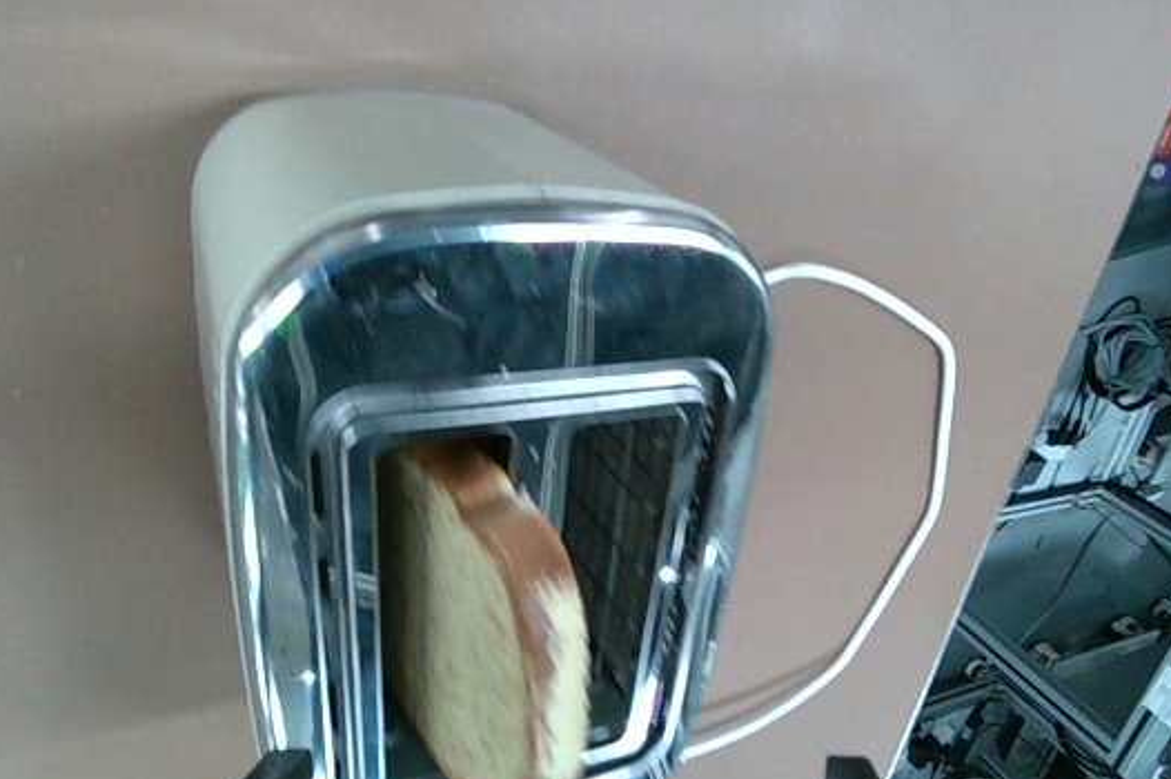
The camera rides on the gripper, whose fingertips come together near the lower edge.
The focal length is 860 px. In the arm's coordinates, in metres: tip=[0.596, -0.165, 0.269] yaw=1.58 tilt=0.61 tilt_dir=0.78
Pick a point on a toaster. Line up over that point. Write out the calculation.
Toaster: pixel (363, 170)
Spot straight below the gripper: (466, 570)
Offset right in the picture ≈ 0.001 m
Offset up in the picture ≈ 0.088 m
Picture right, in the arm's axes = (cos(yaw), sin(yaw)) = (cos(1.58), sin(1.58)) = (-0.009, 1.000)
Picture up, in the arm's axes = (-sin(yaw), cos(yaw)) = (-1.000, -0.009)
Move = offset right × picture right + offset up × picture up = 0.001 × (-0.009, 1.000) + 0.088 × (-1.000, -0.009) = (-0.088, 0.000) m
Goal = tip + move = (0.596, -0.165) + (-0.088, 0.000) = (0.508, -0.165) m
Length of the move = √((-0.088)² + 0.000²) = 0.088 m
Lined up already (within 0.02 m)? 0.088 ≥ 0.02, so no
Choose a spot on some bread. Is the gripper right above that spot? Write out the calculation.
Bread: pixel (475, 635)
Spot straight below the gripper: (466, 570)
Offset right in the picture ≈ 0.000 m
Offset up in the picture ≈ -0.022 m
Picture right, in the arm's axes = (cos(yaw), sin(yaw)) = (cos(1.58), sin(1.58)) = (-0.009, 1.000)
Picture up, in the arm's axes = (-sin(yaw), cos(yaw)) = (-1.000, -0.009)
Move = offset right × picture right + offset up × picture up = 0.000 × (-0.009, 1.000) + (-0.022) × (-1.000, -0.009) = (0.022, 0.000) m
Goal = tip + move = (0.596, -0.165) + (0.022, 0.000) = (0.618, -0.165) m
Length of the move = √(0.022² + 0.000²) = 0.022 m
Lined up (within 0.02 m)? 0.022 ≥ 0.02, so no
